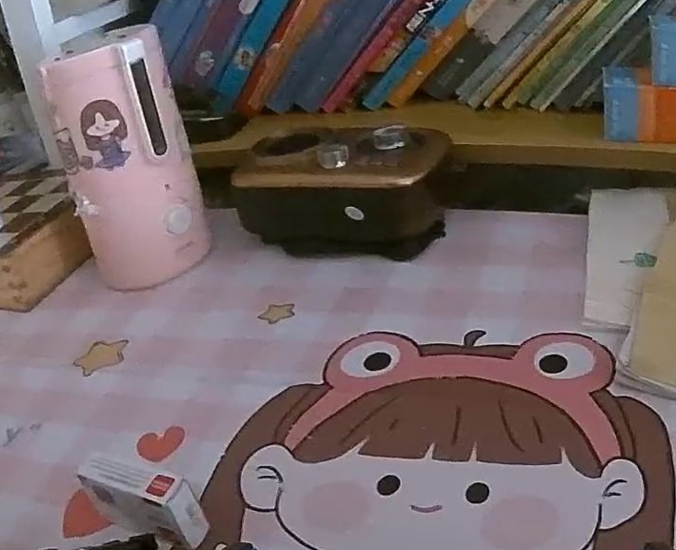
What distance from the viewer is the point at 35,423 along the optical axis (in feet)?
1.201

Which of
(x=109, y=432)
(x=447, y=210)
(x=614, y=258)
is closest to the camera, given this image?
(x=109, y=432)

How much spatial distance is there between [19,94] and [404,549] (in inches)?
29.59

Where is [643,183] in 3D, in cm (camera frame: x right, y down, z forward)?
(20.5, -6.8, 45.4)

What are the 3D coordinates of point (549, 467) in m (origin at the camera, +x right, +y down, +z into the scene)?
(0.085, 0.077, 0.270)

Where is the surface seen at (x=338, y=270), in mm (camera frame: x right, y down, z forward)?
(0, -3, 438)

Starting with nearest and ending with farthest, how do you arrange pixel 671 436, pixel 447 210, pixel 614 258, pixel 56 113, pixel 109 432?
pixel 671 436 < pixel 109 432 < pixel 614 258 < pixel 56 113 < pixel 447 210

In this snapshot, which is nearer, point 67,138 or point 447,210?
point 67,138

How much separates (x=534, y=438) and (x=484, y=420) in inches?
0.98

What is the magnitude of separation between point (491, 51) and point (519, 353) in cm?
27.5

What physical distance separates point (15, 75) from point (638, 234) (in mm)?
742

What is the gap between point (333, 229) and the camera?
0.439m

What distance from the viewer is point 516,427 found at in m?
0.293

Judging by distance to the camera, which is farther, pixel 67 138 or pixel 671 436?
pixel 67 138

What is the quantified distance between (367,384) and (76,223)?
298 mm

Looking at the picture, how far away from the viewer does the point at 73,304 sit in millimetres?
474

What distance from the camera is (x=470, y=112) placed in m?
0.532

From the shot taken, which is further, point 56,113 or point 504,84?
point 504,84

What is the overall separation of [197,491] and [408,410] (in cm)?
10.2

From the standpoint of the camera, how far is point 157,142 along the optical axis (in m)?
0.429

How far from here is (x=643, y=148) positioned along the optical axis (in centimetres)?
43.3

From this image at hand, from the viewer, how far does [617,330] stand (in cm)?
33.7

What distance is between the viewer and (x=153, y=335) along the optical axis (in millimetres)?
416
